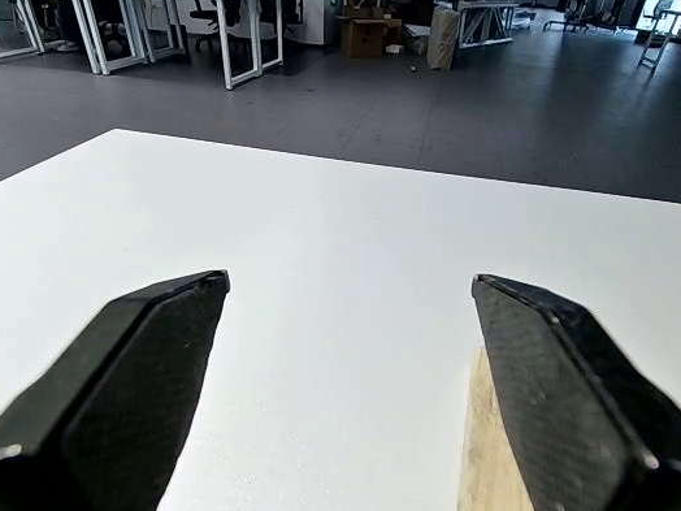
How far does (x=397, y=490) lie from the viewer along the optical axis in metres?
0.166

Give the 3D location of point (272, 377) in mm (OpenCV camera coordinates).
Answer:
(-37, 66, 212)

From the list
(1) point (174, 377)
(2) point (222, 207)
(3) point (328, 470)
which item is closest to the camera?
(1) point (174, 377)

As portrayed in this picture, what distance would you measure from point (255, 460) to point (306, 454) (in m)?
0.023

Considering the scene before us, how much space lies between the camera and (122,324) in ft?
0.218

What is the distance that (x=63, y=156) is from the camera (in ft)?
1.467

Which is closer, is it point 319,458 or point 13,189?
point 319,458

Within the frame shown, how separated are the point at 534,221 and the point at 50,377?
0.375m

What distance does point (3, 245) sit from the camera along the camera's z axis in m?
0.313

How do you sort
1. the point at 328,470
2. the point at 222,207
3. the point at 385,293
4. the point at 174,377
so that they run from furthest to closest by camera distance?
the point at 222,207 → the point at 385,293 → the point at 328,470 → the point at 174,377

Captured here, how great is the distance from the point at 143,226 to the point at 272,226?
0.343ft

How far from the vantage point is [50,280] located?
0.281 meters

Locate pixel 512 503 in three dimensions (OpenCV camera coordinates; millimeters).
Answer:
(67, 96, 147)

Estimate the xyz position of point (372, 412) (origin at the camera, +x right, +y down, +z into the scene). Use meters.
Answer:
(0.016, 0.079, 0.196)

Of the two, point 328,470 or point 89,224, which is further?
point 89,224

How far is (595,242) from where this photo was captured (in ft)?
1.088

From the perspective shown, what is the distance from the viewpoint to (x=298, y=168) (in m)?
0.437

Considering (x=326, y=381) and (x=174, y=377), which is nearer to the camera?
(x=174, y=377)

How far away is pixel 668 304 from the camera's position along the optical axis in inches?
10.55

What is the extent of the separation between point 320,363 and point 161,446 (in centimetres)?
15.4

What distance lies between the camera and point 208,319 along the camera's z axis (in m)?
0.091

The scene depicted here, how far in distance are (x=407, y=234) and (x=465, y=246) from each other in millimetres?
50

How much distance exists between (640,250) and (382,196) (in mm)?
230
